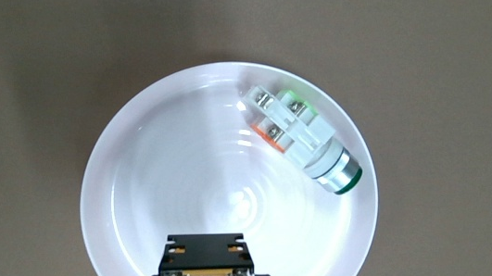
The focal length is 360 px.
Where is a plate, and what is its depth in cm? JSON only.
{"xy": [179, 165], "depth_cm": 22.5}
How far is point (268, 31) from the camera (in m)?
0.218
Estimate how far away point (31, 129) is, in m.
0.217
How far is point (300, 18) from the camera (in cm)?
21.8
